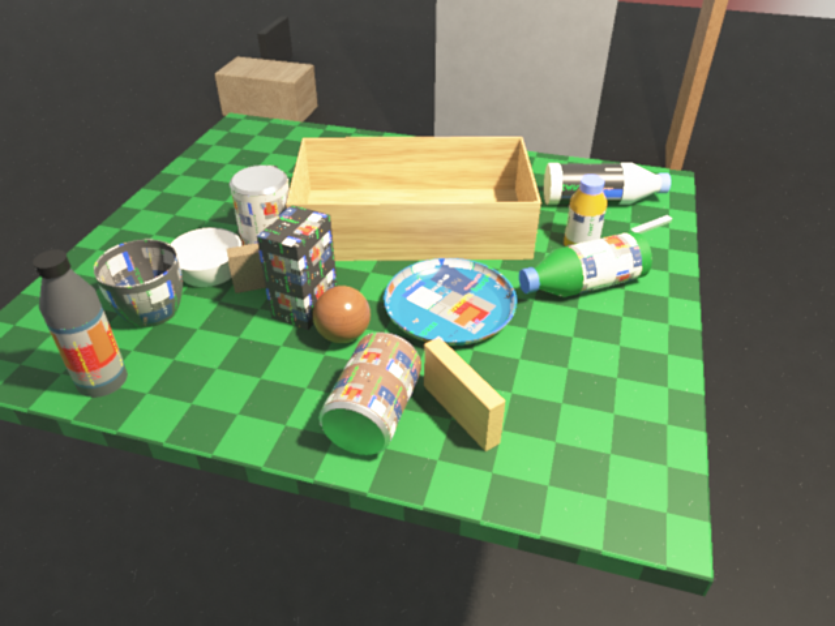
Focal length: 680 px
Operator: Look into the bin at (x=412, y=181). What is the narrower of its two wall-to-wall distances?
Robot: ~183 mm.
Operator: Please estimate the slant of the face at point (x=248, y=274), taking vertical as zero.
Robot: ~0°.
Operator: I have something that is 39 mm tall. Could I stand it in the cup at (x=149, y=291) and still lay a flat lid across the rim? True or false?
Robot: True.
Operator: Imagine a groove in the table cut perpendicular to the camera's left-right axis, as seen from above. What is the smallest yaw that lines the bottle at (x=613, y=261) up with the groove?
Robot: ~70°.
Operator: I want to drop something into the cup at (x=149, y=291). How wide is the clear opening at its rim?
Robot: ~91 mm.
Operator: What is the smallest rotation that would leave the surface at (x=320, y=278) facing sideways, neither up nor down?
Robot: ~0°.
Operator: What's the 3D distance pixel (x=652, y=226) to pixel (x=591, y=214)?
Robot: ~139 mm.
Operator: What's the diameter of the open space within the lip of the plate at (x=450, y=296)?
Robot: ~159 mm.
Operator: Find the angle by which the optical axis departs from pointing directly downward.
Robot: ~49°.
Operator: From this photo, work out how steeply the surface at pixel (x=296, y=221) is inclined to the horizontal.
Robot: ~0°.
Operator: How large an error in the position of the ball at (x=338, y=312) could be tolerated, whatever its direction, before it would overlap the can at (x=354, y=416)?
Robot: ~36 mm.
